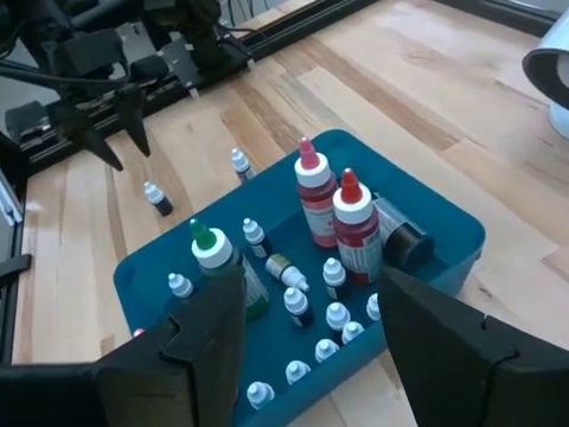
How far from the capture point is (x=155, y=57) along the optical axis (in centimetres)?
46.1

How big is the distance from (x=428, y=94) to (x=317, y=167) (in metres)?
0.269

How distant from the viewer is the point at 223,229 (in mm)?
356

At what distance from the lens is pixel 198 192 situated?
479 mm

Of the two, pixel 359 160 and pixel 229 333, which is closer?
pixel 229 333

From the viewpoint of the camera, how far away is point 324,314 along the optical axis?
326mm

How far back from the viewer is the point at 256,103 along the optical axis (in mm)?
576

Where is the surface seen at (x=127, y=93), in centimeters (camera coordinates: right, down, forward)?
(-17.8, -13.6, 43.4)

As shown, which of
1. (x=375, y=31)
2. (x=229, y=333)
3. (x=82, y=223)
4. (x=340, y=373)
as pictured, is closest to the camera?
(x=229, y=333)

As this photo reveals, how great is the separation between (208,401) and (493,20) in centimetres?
65.3

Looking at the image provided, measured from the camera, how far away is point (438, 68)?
516 mm

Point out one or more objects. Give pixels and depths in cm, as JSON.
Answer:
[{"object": "food coloring bottles", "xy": [299, 279], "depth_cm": 33.3}]

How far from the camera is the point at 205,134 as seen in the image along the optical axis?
559 millimetres

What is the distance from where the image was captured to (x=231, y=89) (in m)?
0.626

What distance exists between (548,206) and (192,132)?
17.76 inches

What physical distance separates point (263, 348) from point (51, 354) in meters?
0.222

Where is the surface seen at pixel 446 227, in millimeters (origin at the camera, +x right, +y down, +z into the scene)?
(123, 10, 295)

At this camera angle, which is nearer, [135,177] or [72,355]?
[72,355]
